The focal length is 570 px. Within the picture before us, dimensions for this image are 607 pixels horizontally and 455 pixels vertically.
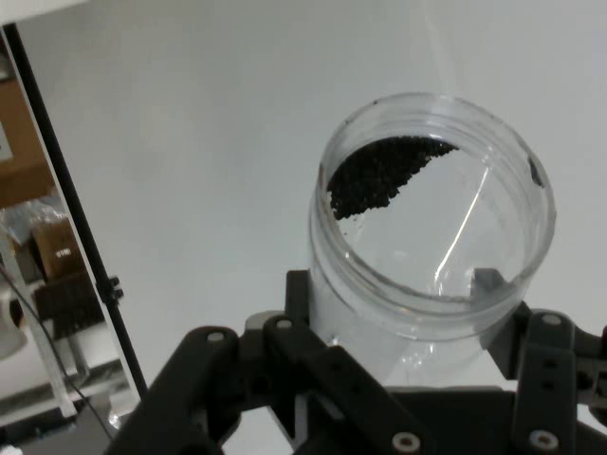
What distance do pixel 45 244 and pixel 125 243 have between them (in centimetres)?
78.2

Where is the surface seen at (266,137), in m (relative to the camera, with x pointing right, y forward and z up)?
(-0.064, 0.963, 0.150)

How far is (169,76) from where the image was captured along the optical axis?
0.96 metres

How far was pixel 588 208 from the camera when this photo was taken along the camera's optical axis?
2.876 feet

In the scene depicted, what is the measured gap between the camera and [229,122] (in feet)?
3.15

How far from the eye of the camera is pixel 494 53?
0.90 meters

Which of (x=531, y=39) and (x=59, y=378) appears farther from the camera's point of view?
(x=59, y=378)

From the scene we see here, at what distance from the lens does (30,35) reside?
0.96 m

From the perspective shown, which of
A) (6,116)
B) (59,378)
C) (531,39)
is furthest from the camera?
(59,378)

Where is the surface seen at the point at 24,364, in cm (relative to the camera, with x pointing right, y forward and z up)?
(-156.6, 323.9, -77.1)

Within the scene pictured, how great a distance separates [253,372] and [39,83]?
0.97 m

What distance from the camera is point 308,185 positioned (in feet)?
3.17

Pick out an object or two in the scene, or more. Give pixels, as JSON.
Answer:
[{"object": "clear plastic jar", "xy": [432, 241]}]

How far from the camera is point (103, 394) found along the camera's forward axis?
10.454 ft

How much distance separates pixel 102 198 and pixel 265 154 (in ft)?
0.95

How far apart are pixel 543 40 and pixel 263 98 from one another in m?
0.44

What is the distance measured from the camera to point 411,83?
0.95 meters
